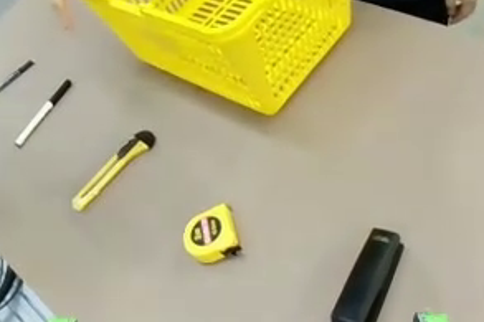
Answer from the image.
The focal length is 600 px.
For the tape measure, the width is 6.1 centimeters.
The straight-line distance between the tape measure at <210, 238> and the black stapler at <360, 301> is 19.2 centimeters.
